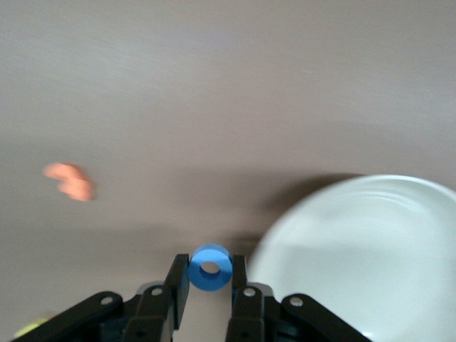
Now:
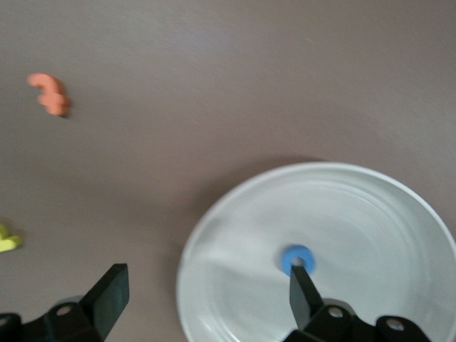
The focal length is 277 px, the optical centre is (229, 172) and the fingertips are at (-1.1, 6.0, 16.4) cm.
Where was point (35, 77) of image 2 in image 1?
[52, 168]
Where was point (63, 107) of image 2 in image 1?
[89, 190]
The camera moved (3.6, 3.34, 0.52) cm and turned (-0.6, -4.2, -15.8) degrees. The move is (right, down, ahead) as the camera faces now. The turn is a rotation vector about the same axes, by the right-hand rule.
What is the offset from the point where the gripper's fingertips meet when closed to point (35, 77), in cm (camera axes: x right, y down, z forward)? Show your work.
Match in image 1: (52, 168)
Lens distortion: small
Corrected for the turn = (52, 168) rotated by (0.6, 4.2, 15.8) degrees = (87, 122)
Parallax in x = 87 − 35 = 52 px
Pixels from centre = 87 − 229 = -142 px
Depth = (focal length × move right − pixels from centre × move ahead) ÷ parallax = (277 × 3.6 − (-142) × 0.52) ÷ 52 = (997.2 − (-73.84)) ÷ 52 = 1071.04 ÷ 52 = 20.6 cm
Right of the camera ≈ -14.6 cm
Down from the camera ≈ -7.2 cm
From the fingertips = (right, down, depth) − fingertips = (-14.6, -7.2, 20.6) − (-1.1, 6.0, 16.4) = (-13.5, -13.2, 4.2) cm
Is that point where the fingertips would close? no
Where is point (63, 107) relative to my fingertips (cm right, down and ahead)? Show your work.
Match in image 1: (89, 190)
Lens distortion: small
Corrected for the turn = (89, 190) rotated by (0.6, 4.2, 15.8) degrees = (114, 152)
Parallax in x = 114 − 63 = 51 px
Pixels from centre = 114 − 229 = -115 px
Depth = (focal length × move right − pixels from centre × move ahead) ÷ parallax = (277 × 3.6 − (-115) × 0.52) ÷ 51 = (997.2 − (-59.8)) ÷ 51 = 1057 ÷ 51 = 20.7 cm
Right of the camera = (x − centre x) × depth ÷ focal length = (63 − 229) × 20.7 ÷ 277 = -12.4 cm
Down from the camera = (y − centre y) × depth ÷ focal length = (107 − 172) × 20.7 ÷ 277 = -4.9 cm
From the fingertips = (right, down, depth) − fingertips = (-12.4, -4.9, 20.7) − (-1.1, 6.0, 16.4) = (-11.3, -10.9, 4.3) cm
Is that point where the fingertips would close? no
